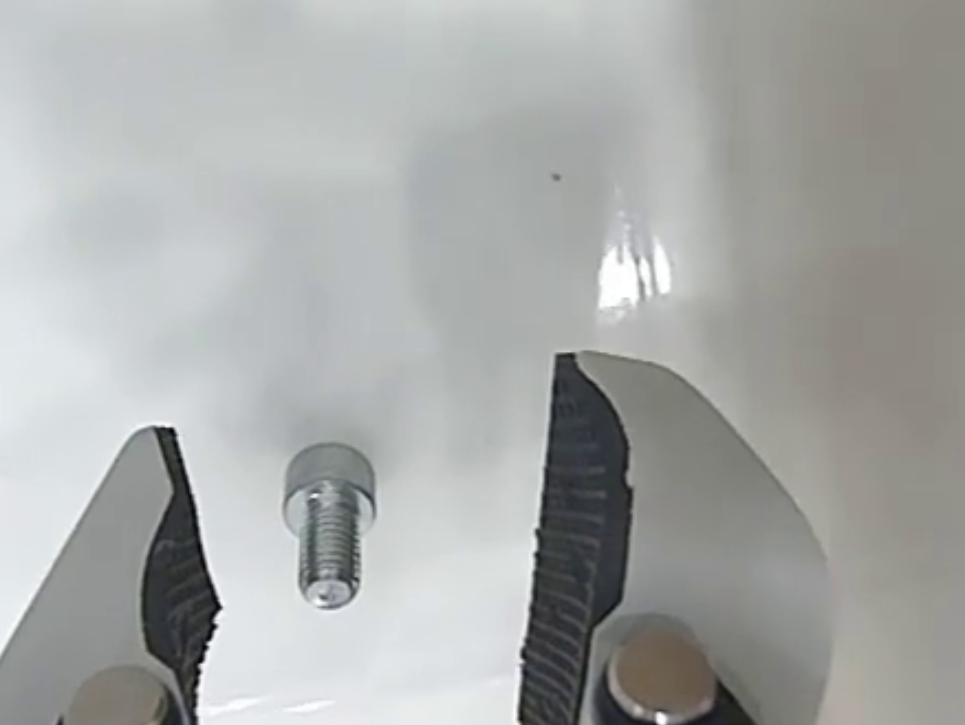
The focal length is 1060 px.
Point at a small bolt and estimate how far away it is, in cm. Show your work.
Pixel: (329, 479)
Endpoints: (328, 444), (328, 609)
Apparent size = 609 − 444 = 165 px
Actual size ≈ 2.3 cm
Depth = focal length × actual size ÷ apparent size = 1060 × 2.3 ÷ 165 = 14.8 cm
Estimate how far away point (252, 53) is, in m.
0.110
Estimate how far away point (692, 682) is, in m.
0.084
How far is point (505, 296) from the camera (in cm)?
13.0
